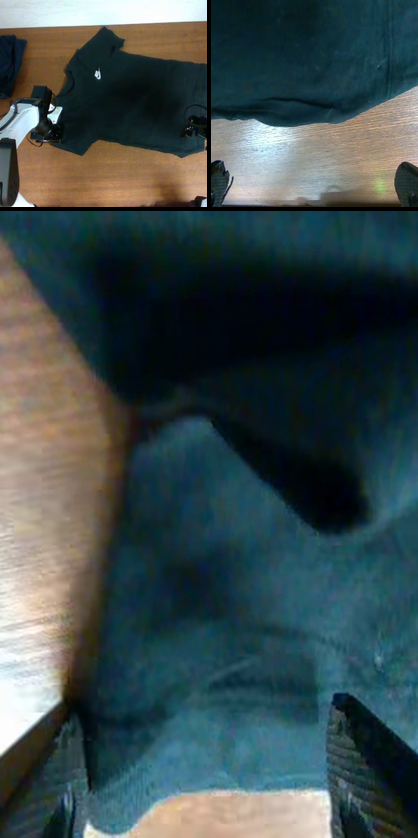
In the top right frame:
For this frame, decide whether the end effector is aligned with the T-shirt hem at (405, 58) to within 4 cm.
no

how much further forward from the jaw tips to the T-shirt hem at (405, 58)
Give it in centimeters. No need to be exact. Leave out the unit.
7

